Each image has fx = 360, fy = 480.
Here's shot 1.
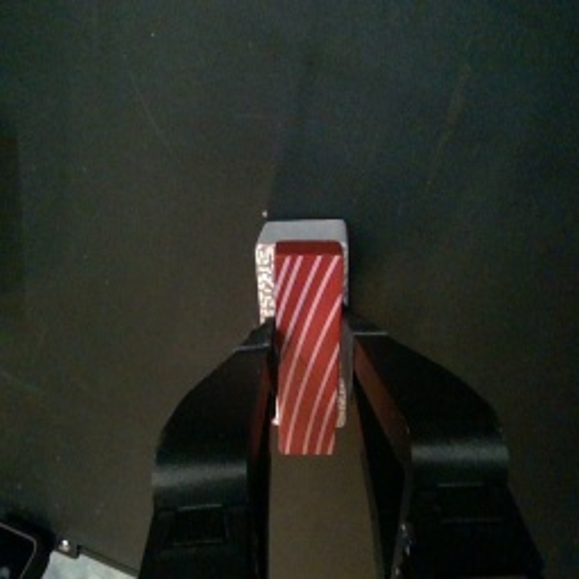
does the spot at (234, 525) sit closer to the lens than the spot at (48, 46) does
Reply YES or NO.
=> YES
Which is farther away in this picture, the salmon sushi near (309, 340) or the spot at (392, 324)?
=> spot at (392, 324)
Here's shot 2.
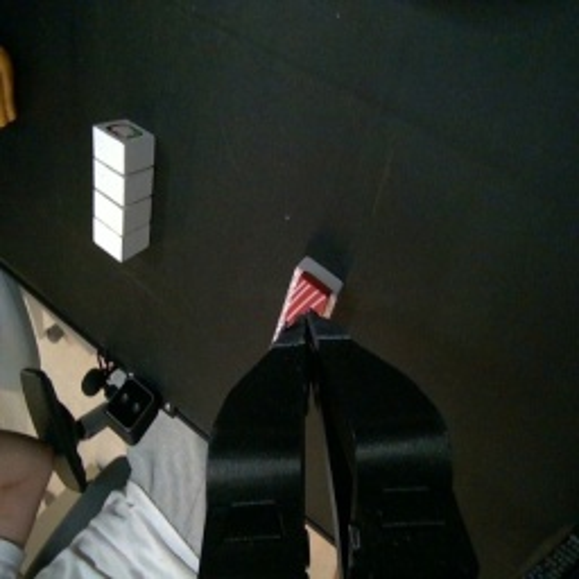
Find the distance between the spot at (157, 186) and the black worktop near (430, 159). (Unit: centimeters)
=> 25.8
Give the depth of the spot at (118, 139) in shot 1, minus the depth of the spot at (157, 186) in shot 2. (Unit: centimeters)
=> -18.4
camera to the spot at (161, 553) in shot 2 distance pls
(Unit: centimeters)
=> 53.7
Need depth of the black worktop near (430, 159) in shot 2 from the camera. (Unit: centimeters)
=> 23.4
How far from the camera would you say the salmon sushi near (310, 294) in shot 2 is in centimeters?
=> 28.5
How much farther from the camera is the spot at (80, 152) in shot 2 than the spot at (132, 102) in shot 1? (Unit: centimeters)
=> 23.2
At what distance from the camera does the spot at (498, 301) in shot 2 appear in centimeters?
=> 24.1
